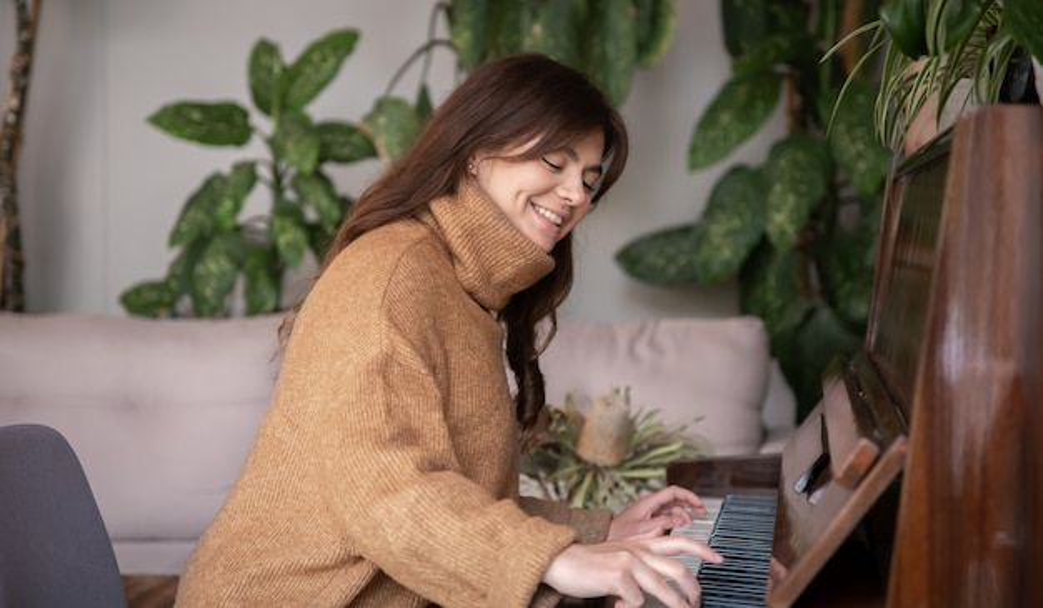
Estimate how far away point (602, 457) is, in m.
2.549
